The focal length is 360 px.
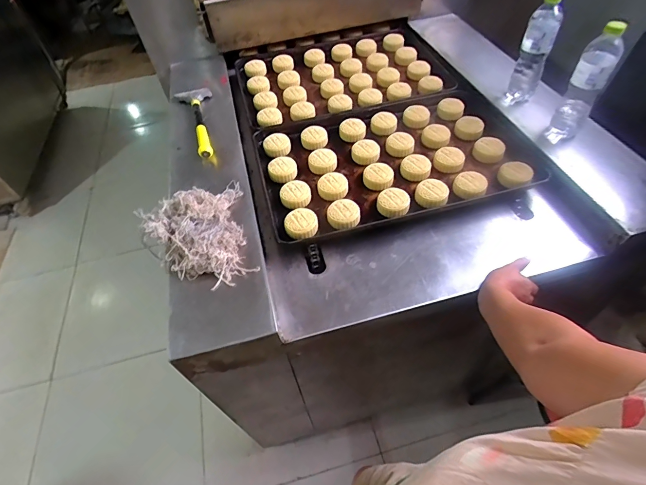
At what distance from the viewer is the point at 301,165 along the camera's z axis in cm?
86.1

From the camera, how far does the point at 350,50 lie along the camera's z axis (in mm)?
1143

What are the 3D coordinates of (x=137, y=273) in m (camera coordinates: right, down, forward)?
(-0.963, 0.160, 1.880)

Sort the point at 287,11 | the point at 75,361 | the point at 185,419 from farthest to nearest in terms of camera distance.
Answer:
1. the point at 75,361
2. the point at 185,419
3. the point at 287,11

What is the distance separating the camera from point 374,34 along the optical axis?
3.816 feet

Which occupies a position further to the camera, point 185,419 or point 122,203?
point 122,203

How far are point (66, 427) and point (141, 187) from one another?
1.258 meters

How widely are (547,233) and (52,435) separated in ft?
5.468

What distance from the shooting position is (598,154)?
0.836m

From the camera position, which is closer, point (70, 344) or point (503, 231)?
point (503, 231)

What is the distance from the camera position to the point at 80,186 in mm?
2164

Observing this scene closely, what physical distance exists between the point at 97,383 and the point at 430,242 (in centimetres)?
135.2

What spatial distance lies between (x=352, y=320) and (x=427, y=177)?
1.219ft

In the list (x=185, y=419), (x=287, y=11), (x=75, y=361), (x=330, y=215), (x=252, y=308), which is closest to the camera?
(x=252, y=308)

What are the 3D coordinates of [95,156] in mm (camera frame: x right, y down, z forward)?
(-1489, -564, 2369)

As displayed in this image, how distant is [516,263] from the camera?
2.238 ft

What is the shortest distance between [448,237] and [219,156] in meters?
0.569

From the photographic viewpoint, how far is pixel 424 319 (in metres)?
0.727

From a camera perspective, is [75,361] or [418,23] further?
[75,361]

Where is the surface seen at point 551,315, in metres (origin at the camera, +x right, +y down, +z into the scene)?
(0.293, 0.093, 0.466)

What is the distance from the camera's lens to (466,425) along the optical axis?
1.326 m

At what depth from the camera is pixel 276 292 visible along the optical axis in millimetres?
692

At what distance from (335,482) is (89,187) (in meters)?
2.035
